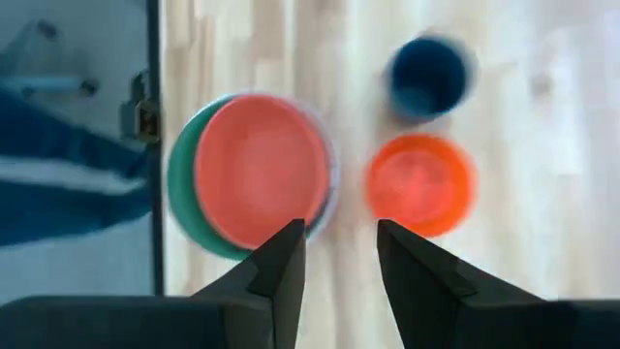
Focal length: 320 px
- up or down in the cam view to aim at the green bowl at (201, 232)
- down
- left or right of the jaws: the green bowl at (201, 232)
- left
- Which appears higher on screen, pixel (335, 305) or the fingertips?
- the fingertips
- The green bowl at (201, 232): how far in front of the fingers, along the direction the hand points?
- 0.191 m
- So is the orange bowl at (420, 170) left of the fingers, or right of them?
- right
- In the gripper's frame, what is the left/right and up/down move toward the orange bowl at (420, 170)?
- right 0.127 m and down 0.075 m
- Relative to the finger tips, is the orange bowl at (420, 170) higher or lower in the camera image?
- higher
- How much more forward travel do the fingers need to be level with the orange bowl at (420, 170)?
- 0.279 m
